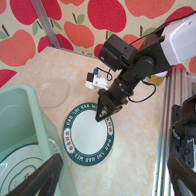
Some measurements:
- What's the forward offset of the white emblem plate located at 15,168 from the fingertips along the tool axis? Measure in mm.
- 131 mm in the pointing direction.
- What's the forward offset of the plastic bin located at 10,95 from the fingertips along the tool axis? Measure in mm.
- 176 mm in the pointing direction.
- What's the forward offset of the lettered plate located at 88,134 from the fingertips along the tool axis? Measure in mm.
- 226 mm in the pointing direction.
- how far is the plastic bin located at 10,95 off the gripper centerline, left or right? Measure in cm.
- 24.4 cm to the left, roughly.
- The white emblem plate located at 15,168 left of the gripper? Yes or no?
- Yes
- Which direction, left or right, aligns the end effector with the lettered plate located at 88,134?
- From what I can see, left.
